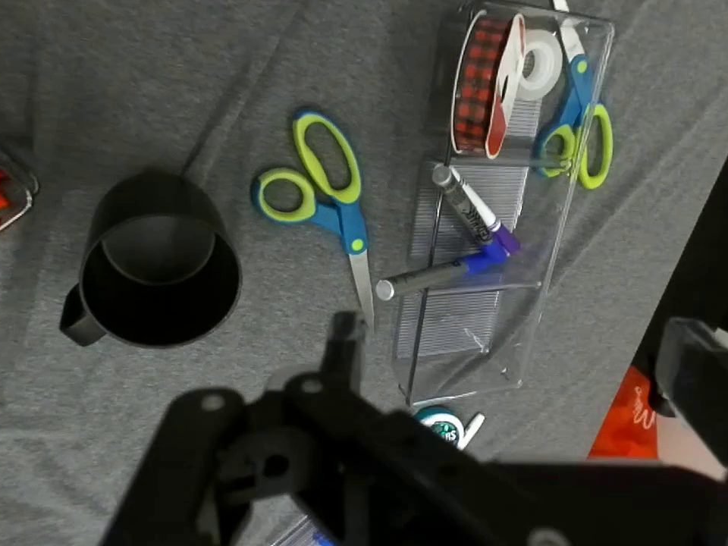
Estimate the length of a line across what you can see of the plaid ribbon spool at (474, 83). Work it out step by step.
Actual size ≈ 2.5 cm
Endpoints: (458, 80), (494, 87)
Size in pixels = √((494 − 458)² + (87 − 80)²) = 37 px
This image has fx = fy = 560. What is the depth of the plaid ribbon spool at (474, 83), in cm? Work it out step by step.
Distance = focal length × actual size / size in pixels = 560 × 2.5 / 37 = 37.8 cm
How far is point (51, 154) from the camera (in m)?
0.348
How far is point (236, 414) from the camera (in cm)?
10.4
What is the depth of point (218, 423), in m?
0.100
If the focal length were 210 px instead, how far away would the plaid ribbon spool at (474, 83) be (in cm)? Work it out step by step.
Distance = focal length × actual size / size in pixels = 210 × 2.5 / 37 = 14.2 cm
